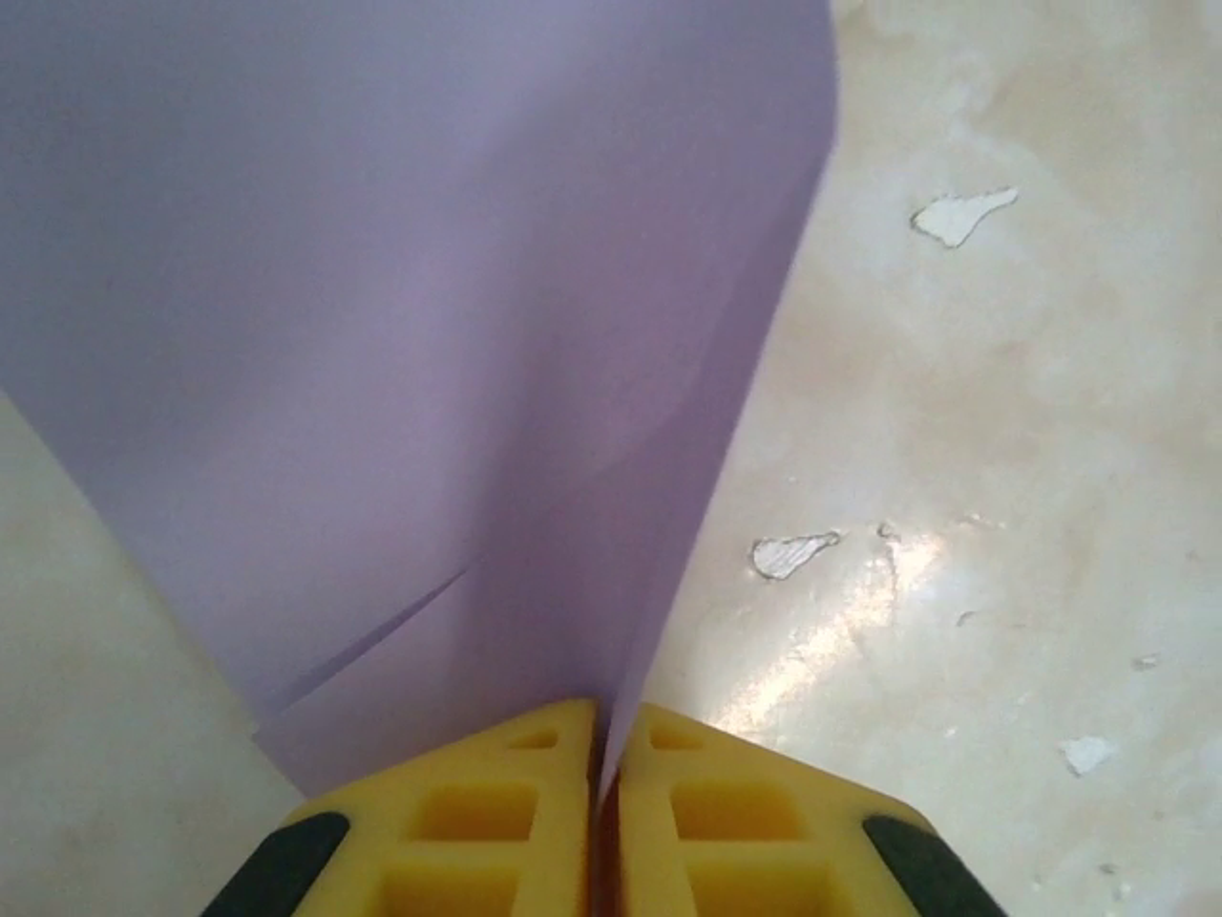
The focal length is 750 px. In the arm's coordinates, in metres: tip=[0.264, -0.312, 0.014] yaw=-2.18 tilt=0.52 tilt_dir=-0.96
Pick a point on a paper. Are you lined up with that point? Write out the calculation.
Paper: pixel (392, 295)
Spot straight below the gripper: (604, 737)
Gap right in the picture ≈ -0.027 m
Gap up in the picture ≈ 0.054 m
Picture right, in the arm's axes = (cos(yaw), sin(yaw)) = (cos(-2.18), sin(-2.18)) = (-0.572, -0.820)
Picture up, in the arm's axes = (-sin(yaw), cos(yaw)) = (0.820, -0.572)
Move = gap right × picture right + gap up × picture up = -0.027 × (-0.572, -0.820) + 0.054 × (0.820, -0.572) = (0.060, -0.009) m
Goal = tip + move = (0.264, -0.312) + (0.060, -0.009) = (0.324, -0.321) m
Distance to move = √(0.060² + (-0.009)²) = 0.061 m
Lined up (within 0.02 m)? 0.061 ≥ 0.02, so no
